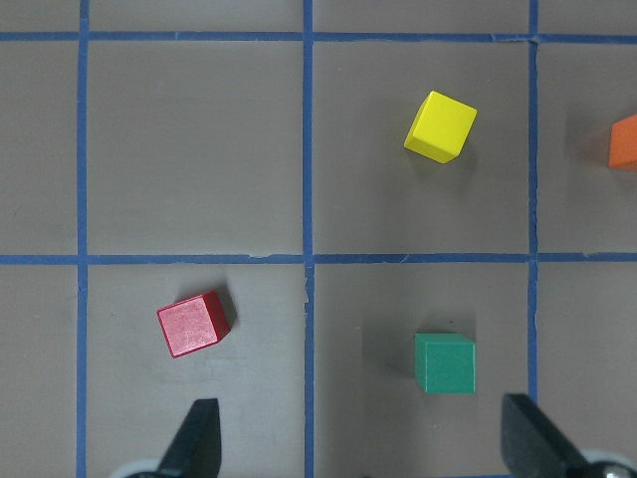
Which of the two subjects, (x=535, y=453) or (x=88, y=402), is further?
(x=88, y=402)

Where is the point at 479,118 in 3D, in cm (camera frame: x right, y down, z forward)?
(17.0, -13.1, 50.0)

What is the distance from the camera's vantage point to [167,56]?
19.51 inches

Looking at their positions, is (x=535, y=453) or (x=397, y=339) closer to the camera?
(x=535, y=453)

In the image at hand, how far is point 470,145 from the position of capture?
0.500m

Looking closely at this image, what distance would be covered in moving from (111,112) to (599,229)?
54.3cm

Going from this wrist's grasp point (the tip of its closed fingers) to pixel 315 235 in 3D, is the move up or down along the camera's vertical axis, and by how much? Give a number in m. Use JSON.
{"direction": "up", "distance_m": 0.061}

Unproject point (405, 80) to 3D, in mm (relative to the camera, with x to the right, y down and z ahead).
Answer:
(90, -171, 500)

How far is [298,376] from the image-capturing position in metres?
0.495

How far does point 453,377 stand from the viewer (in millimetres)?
448

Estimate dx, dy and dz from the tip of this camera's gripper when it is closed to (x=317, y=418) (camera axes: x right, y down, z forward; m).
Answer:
(-0.018, 0.135, 0.334)

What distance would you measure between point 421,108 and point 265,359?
1.018ft

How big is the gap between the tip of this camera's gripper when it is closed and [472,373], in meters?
0.325

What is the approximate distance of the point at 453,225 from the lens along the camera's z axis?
499mm

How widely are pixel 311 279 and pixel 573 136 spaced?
326mm

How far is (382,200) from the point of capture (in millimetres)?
498

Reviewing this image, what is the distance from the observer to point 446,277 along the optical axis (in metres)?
0.498

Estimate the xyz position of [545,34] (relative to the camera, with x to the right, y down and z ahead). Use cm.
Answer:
(24.4, -22.3, 50.2)

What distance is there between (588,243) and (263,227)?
13.95 inches

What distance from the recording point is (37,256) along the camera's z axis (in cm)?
49.1

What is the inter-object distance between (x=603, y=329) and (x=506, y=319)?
0.355 feet

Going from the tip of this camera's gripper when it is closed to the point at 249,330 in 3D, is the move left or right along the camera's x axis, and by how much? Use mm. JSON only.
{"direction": "left", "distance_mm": 91}

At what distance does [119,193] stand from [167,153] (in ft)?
0.218

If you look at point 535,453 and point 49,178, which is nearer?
point 535,453

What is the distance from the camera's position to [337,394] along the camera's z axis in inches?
19.48
